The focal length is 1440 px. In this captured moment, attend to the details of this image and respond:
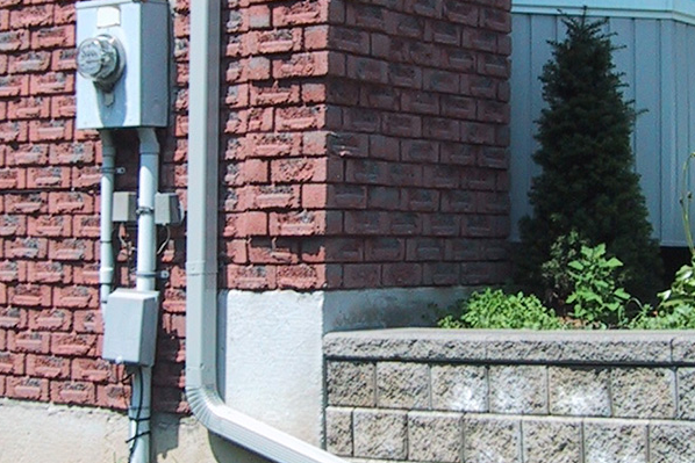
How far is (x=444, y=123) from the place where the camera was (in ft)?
19.1

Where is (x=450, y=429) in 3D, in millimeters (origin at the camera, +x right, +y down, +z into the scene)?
(366, 707, 5118)

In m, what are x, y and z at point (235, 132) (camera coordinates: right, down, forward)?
(-0.42, -0.37, 5.49)

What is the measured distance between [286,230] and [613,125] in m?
1.53

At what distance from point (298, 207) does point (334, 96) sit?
0.43 m

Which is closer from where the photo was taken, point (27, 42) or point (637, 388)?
point (637, 388)

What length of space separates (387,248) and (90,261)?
1.25 m

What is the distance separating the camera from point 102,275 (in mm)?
5770

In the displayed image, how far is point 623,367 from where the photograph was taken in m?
4.78

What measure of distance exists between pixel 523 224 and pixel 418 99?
0.73 metres

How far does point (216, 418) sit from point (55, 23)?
1868mm

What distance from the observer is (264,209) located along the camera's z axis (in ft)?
17.7

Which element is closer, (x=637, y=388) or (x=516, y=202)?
(x=637, y=388)

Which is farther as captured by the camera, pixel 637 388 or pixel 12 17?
pixel 12 17

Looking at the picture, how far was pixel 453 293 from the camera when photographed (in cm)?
586

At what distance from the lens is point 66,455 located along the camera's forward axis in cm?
593

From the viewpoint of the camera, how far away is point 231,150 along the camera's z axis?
550 centimetres

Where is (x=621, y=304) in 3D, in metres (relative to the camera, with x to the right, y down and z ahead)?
(1.11, 0.30, 5.82)

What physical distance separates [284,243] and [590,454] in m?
1.38

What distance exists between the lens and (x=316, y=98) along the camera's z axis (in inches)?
210

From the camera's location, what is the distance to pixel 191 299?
5466 millimetres
